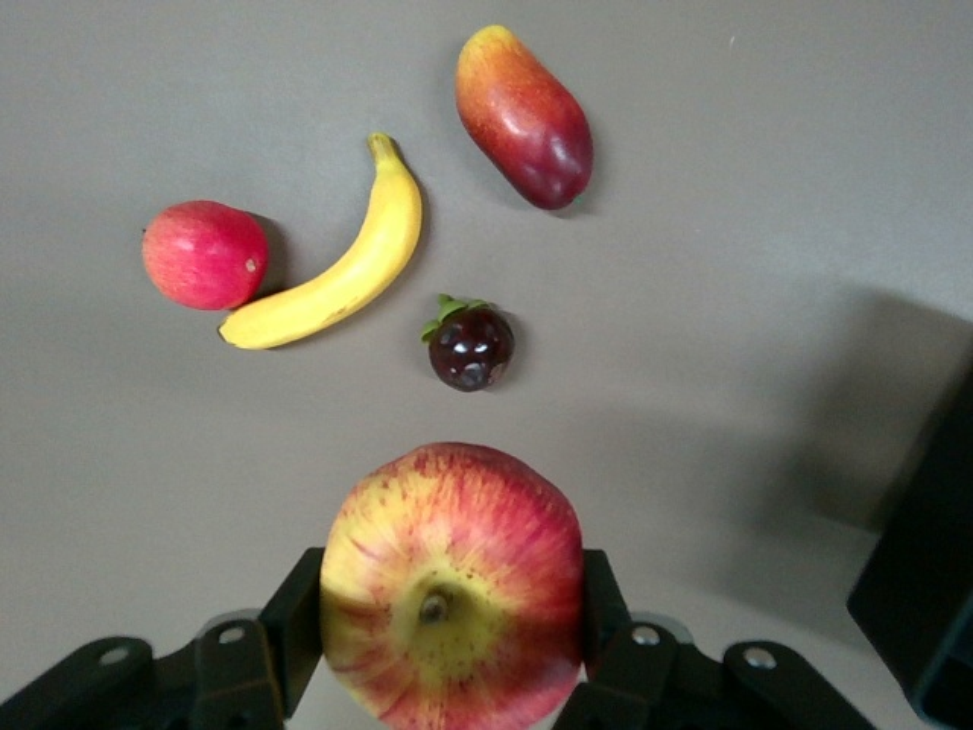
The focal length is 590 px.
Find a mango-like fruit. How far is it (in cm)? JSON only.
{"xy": [522, 117], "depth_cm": 36.0}
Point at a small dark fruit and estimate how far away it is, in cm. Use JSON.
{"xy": [472, 338], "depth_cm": 39.4}
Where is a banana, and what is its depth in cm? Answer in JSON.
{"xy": [282, 318], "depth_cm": 41.9}
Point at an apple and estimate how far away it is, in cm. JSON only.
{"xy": [450, 566], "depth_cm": 13.4}
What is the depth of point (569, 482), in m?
0.459
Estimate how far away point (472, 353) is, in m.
0.394
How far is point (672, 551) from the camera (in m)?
0.461
